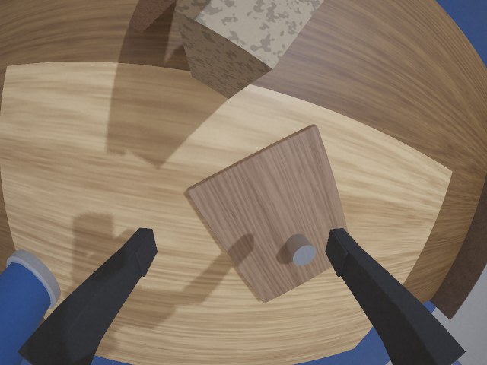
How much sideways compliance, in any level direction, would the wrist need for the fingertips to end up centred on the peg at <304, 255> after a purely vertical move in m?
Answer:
0.087
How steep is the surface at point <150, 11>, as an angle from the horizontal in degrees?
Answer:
90
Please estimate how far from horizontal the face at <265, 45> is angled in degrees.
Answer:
0
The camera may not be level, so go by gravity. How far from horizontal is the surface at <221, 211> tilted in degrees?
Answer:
0
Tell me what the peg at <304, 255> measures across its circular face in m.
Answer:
0.024
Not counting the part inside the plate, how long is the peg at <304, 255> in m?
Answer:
0.021
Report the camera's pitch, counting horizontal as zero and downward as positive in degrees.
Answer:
70
